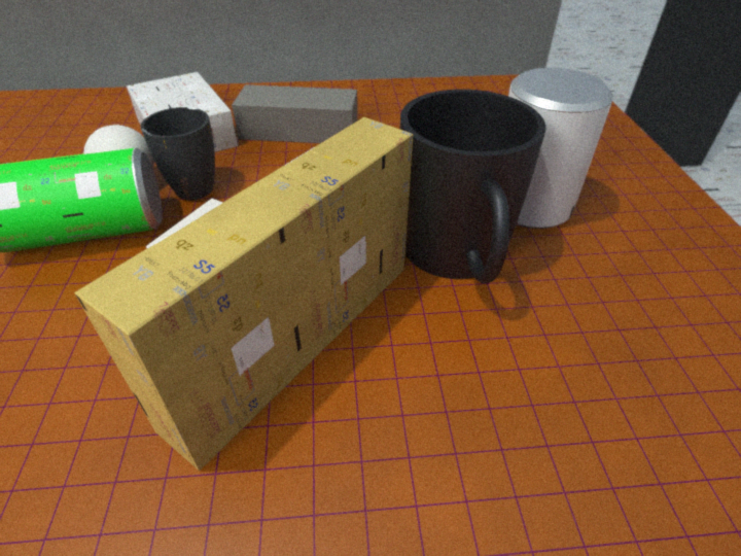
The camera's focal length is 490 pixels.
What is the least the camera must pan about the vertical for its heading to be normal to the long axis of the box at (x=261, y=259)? About 54°.
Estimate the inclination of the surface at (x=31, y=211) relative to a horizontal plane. About 67°.
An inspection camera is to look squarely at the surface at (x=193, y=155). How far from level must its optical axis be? About 4°.
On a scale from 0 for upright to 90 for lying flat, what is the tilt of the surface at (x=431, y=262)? About 6°.
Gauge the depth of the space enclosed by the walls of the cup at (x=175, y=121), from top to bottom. About 65 millimeters.
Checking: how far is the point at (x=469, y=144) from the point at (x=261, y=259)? About 224 millimeters.
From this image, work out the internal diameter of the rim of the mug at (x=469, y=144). About 86 millimeters.
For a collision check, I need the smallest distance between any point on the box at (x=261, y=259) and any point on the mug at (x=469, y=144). About 5 millimeters.
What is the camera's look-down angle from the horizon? About 44°.
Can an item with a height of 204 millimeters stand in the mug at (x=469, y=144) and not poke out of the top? Nope.
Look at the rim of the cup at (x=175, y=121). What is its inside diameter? About 50 millimeters.
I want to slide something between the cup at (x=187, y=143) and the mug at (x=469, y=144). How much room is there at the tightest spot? About 169 millimeters.
